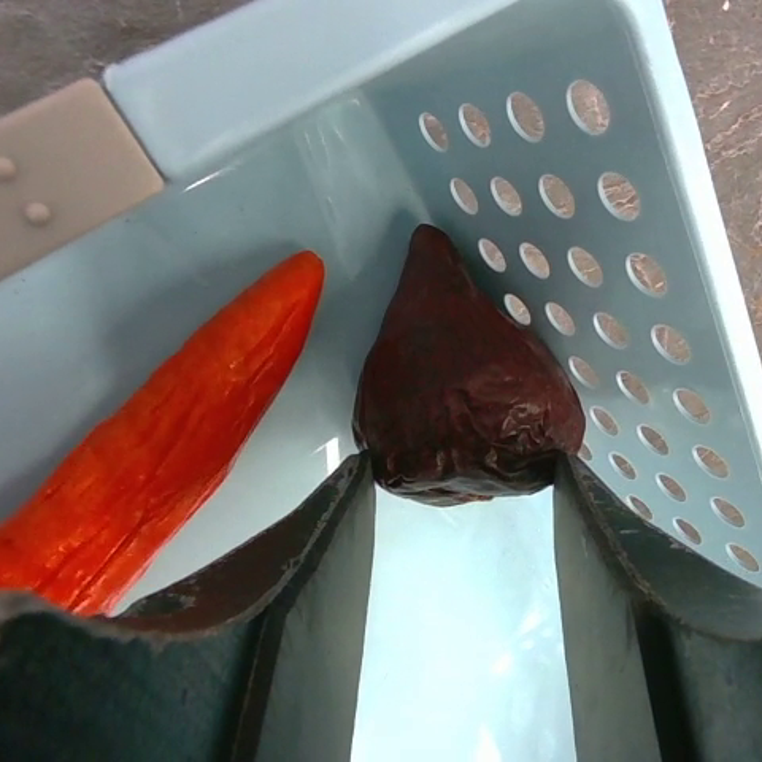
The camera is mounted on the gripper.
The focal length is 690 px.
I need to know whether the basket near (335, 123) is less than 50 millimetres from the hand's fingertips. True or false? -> false
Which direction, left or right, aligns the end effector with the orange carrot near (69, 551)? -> left
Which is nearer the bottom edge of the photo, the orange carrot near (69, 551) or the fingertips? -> the orange carrot near (69, 551)
